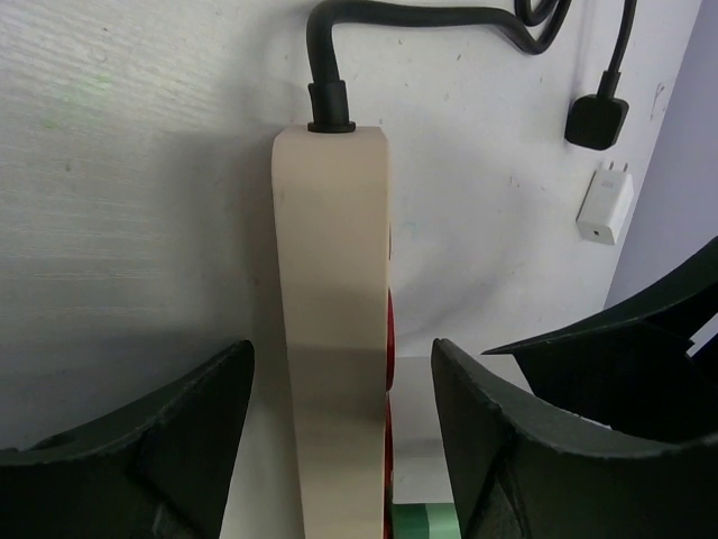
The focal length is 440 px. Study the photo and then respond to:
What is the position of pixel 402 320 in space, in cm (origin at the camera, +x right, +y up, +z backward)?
(1.8, -2.4, -22.1)

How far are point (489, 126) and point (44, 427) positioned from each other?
0.747 ft

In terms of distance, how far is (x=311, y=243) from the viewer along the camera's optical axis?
11.0cm

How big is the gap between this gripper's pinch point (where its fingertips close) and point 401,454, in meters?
0.047

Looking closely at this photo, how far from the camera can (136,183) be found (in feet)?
0.353

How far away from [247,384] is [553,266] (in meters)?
0.332

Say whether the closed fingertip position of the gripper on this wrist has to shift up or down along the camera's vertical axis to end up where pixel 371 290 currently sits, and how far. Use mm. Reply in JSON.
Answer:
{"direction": "up", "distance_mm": 20}

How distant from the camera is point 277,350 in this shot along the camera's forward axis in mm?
159

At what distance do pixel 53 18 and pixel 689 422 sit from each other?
245mm

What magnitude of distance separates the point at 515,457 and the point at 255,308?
9.8 centimetres

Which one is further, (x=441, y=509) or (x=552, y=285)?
(x=552, y=285)

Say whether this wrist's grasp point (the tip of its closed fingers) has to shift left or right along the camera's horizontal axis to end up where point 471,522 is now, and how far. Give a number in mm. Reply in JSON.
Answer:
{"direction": "right", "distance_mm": 33}

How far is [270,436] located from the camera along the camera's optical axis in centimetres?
16.9

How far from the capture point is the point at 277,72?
0.129 metres

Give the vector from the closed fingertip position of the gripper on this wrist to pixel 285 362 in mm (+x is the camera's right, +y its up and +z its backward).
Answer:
(-22, -9, -16)

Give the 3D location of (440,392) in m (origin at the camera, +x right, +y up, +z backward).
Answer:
(0.023, -0.037, -0.134)

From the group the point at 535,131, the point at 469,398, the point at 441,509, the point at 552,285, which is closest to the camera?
the point at 469,398

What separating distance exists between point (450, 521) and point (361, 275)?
115 millimetres

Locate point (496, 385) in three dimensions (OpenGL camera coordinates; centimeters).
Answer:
(3.0, -2.6, -10.1)

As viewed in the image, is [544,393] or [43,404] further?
[544,393]

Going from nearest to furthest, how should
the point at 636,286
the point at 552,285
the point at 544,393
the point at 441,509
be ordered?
the point at 441,509
the point at 544,393
the point at 552,285
the point at 636,286

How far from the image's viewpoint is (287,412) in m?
0.173

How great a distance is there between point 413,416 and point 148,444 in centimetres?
10.4

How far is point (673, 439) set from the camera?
18.3 centimetres

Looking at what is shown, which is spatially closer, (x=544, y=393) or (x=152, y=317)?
(x=152, y=317)

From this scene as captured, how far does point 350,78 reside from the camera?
0.497 feet

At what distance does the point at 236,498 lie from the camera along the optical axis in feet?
0.534
